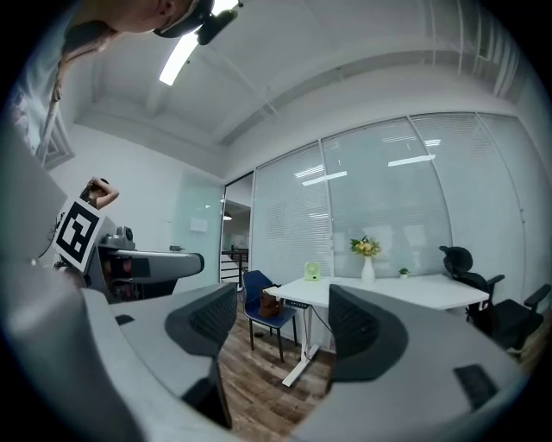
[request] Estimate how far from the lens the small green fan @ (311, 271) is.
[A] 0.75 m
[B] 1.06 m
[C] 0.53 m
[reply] [B]
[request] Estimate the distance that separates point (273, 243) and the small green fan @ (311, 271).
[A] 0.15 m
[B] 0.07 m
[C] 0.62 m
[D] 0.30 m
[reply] [C]
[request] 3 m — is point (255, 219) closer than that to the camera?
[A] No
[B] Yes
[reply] [B]
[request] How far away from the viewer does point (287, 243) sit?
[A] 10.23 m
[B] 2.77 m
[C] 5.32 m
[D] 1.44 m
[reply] [D]
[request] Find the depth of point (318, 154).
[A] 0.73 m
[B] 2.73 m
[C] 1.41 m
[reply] [C]
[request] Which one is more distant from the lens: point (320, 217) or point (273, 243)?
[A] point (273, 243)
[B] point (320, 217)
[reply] [A]
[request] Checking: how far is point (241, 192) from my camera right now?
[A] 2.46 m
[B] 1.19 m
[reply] [A]
